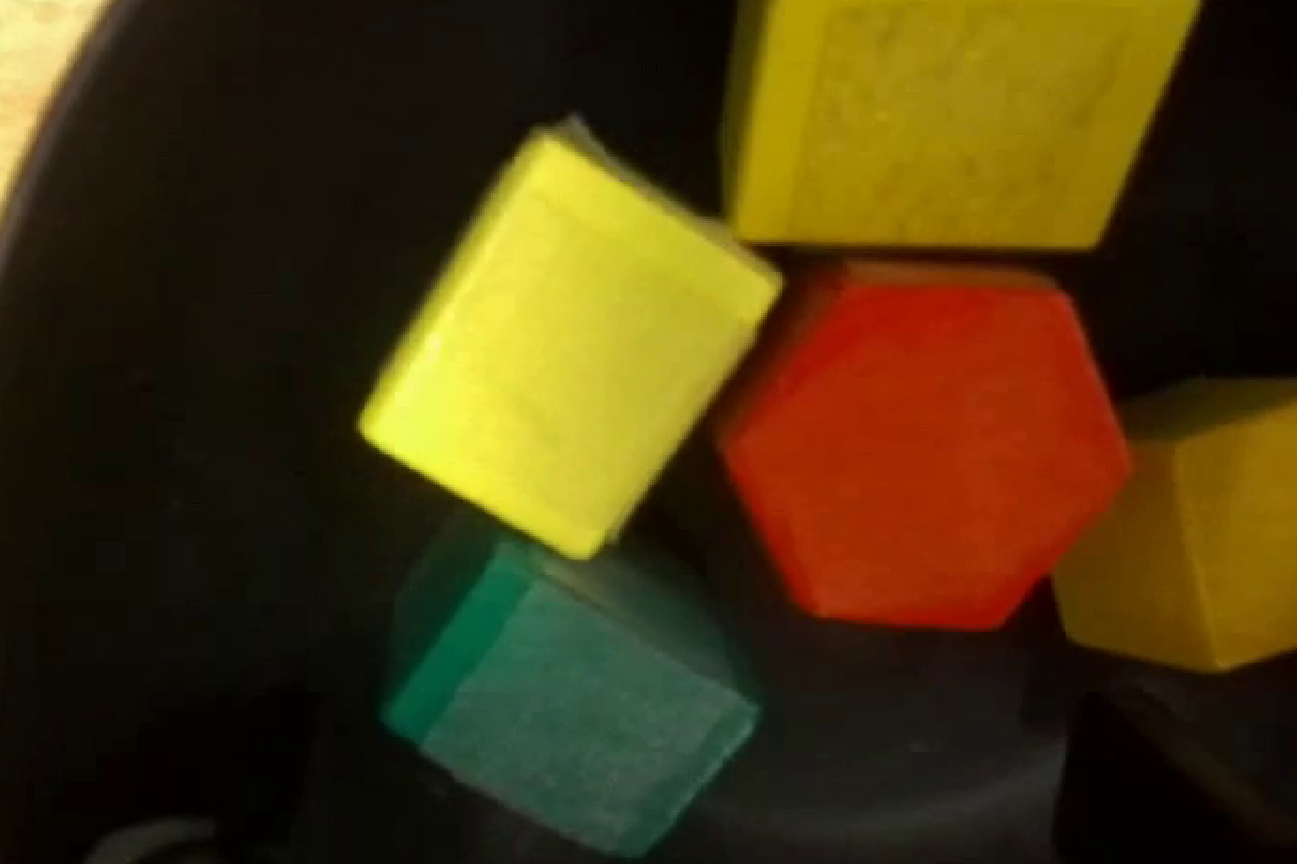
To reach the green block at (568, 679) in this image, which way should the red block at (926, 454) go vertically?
down
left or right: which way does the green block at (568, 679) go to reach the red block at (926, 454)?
right
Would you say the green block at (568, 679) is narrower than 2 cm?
no
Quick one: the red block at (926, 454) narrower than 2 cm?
no
